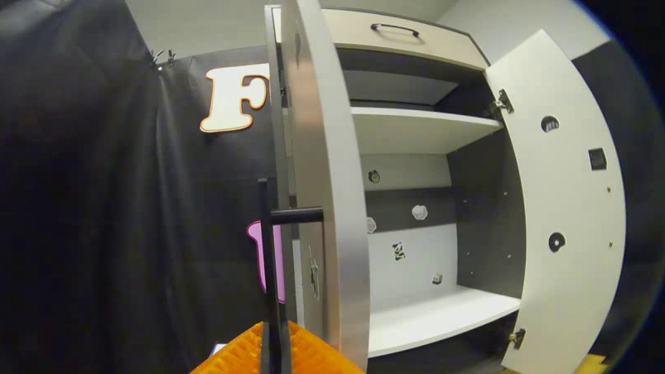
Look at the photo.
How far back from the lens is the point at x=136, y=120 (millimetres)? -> I'd say 569 millimetres.
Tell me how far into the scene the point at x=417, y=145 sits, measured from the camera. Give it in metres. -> Roughly 0.619 metres.
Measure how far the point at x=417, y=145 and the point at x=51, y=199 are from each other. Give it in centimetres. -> About 75.5 centimetres apart.
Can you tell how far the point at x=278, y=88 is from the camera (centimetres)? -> The depth is 35.6 centimetres.
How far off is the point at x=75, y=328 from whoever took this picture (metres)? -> It's roughly 0.220 metres from the lens.
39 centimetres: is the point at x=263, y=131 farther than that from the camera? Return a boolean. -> True
